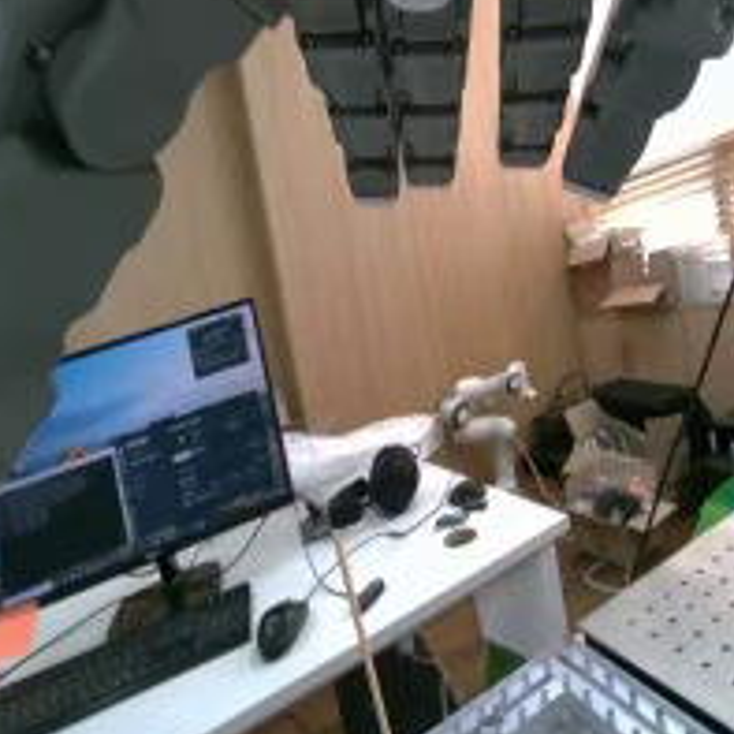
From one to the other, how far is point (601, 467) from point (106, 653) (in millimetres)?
2054

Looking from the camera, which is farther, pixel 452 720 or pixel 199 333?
pixel 199 333

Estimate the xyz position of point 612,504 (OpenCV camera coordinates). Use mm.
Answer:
(1055, 446, 2144)

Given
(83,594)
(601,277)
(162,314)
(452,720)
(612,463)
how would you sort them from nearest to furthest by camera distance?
(452,720) → (83,594) → (612,463) → (162,314) → (601,277)

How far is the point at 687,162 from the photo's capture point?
110.25 inches

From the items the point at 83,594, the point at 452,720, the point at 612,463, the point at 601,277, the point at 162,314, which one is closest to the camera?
the point at 452,720

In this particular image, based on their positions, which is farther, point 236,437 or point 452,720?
point 236,437

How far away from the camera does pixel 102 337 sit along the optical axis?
8.205ft

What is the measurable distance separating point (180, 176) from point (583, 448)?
2.272 m

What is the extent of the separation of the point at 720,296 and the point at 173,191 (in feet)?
9.372

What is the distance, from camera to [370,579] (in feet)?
2.853

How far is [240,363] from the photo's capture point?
3.404 feet

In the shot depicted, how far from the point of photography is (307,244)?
2706 mm

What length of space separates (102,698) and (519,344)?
290.1cm

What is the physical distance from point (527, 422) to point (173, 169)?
2.358m

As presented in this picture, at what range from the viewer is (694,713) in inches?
15.09

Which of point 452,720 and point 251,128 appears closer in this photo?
point 452,720

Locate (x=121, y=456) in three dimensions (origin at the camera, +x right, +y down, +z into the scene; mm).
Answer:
(-464, 127, 983)

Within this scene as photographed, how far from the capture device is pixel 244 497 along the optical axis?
1015 mm

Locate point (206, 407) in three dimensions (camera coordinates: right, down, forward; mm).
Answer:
(-314, 61, 1018)

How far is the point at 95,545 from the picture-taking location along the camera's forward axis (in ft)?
3.152

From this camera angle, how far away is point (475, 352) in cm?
312.8

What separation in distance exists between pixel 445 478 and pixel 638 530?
4.168ft
